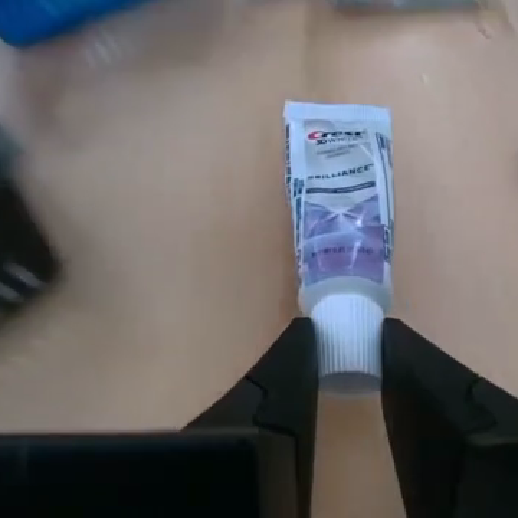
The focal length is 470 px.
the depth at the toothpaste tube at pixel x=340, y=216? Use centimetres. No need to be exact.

12 cm

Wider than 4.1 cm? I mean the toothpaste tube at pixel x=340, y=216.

no

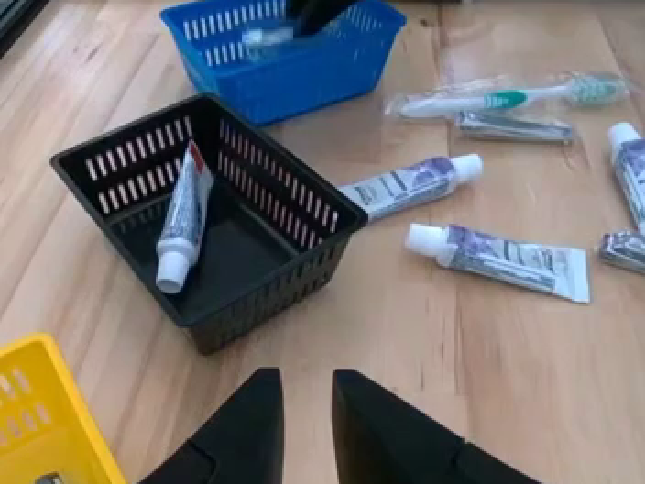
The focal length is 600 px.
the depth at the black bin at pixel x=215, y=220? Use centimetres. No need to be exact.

38 cm

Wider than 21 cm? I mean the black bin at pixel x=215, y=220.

no

